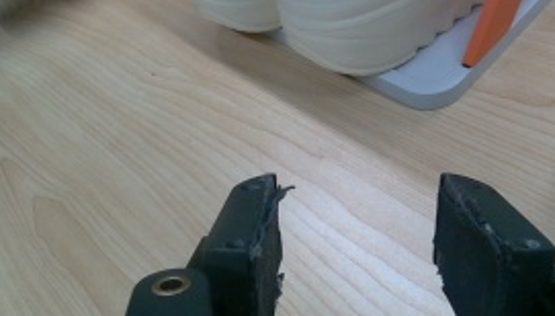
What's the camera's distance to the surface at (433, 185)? The camera is 8.6in from the surface at (433, 185).
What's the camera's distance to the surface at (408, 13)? The camera is 9.2in from the surface at (408, 13).
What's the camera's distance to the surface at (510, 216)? The camera is 3.1in from the surface at (510, 216).
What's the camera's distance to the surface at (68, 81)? The camera is 14.8in from the surface at (68, 81).
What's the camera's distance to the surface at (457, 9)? The camera is 10.0in from the surface at (457, 9).
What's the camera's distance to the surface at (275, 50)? The camera is 12.5in from the surface at (275, 50).
